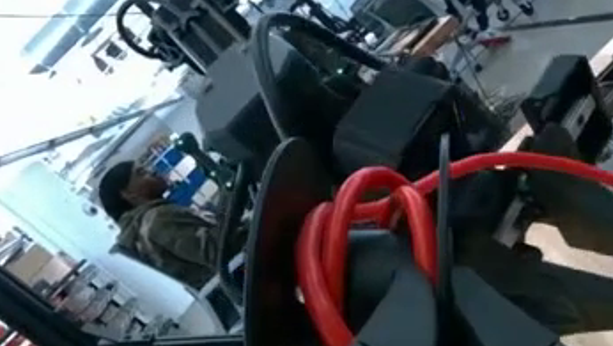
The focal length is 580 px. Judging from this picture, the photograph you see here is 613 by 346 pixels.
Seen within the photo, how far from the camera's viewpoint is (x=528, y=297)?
0.197 m

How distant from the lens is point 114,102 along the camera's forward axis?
518.2 cm

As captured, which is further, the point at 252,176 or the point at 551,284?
the point at 252,176

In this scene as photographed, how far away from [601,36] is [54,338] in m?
3.116

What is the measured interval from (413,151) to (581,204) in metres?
0.072

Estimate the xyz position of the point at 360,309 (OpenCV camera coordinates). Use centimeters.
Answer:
(1.3, 3.1, 12.8)

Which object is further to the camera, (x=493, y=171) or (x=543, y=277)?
(x=493, y=171)

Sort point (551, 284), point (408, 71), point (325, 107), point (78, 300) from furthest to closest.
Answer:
point (78, 300) > point (325, 107) > point (408, 71) > point (551, 284)

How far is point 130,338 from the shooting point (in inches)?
26.64

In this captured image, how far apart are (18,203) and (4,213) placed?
0.128 m

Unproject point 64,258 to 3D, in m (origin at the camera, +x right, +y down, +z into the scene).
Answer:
(-1.955, 0.702, 5.009)

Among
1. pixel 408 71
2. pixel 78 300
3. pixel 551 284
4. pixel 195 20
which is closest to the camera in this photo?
pixel 551 284

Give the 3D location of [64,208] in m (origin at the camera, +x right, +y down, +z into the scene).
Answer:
(-1.969, 0.297, 5.060)

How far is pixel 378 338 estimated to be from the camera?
7.2 cm

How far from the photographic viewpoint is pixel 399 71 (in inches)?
9.40

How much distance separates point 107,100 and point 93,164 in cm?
55.7

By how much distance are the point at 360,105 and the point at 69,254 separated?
5.202 m

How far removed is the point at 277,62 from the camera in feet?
0.871

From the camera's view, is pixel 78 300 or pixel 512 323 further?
pixel 78 300

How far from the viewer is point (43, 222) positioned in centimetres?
499.6

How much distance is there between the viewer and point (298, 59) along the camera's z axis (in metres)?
0.268

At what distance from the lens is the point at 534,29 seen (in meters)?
4.068

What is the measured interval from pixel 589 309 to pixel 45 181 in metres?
5.352
